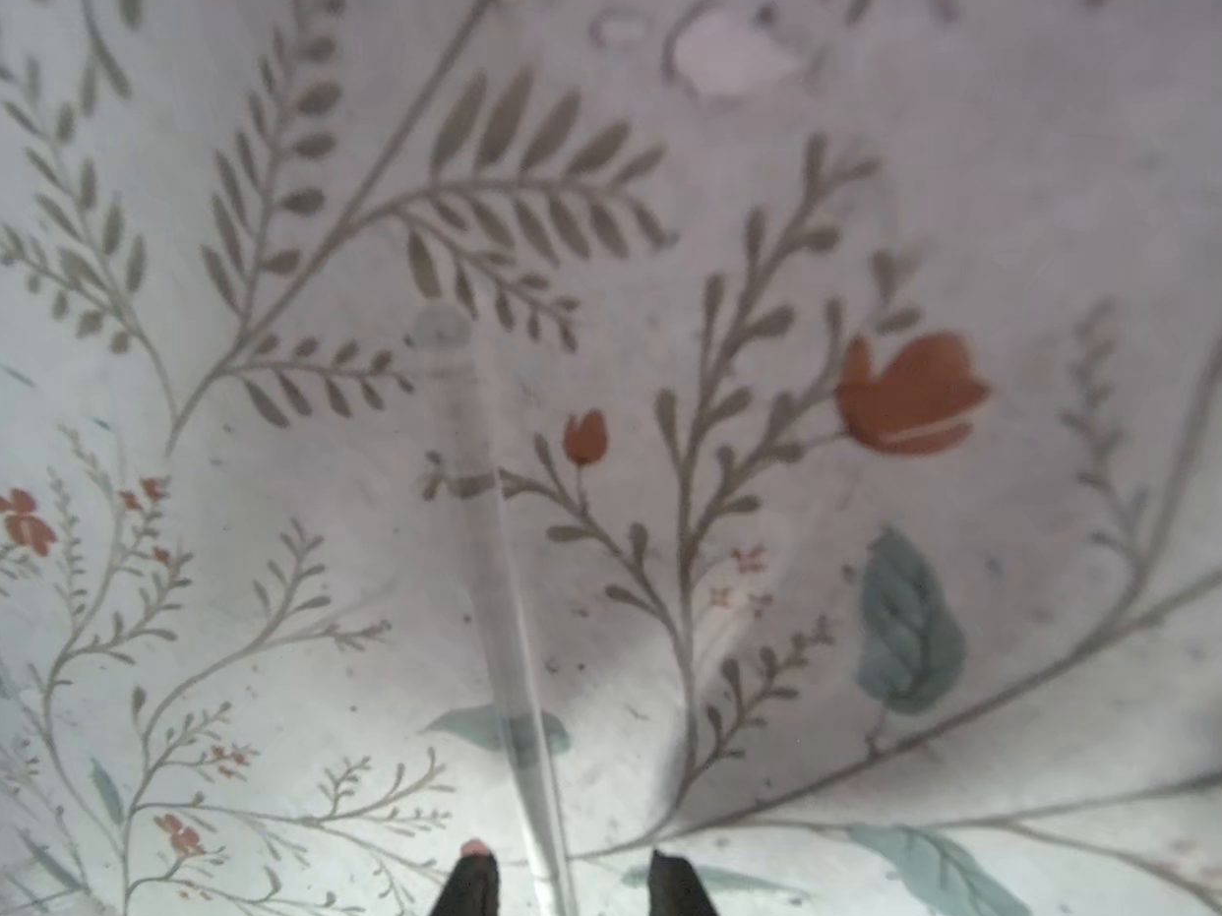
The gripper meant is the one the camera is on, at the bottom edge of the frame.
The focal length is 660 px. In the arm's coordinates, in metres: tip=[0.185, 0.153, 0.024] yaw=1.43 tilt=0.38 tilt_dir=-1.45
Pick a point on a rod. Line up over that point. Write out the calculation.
Rod: at (506, 620)
Going straight down, the gripper lands at: (602, 805)
Offset right in the image ~ -0.015 m
Offset up in the image ~ 0.032 m
Image right, in the arm's axes = (cos(yaw), sin(yaw)) = (cos(1.43), sin(1.43)) = (0.140, 0.990)
Image up, in the arm's axes = (-sin(yaw), cos(yaw)) = (-0.990, 0.140)
Move = offset right * image right + offset up * image up = -0.015 * (0.140, 0.990) + 0.032 * (-0.990, 0.140) = (-0.034, -0.010) m
Target = tip + move = (0.185, 0.153) + (-0.034, -0.010) = (0.151, 0.143) m
Distance to move = sqrt((-0.034)**2 + (-0.010)**2) = 0.035 m
Lined up before moving (within 0.02 m)? 0.035 >= 0.02, so no
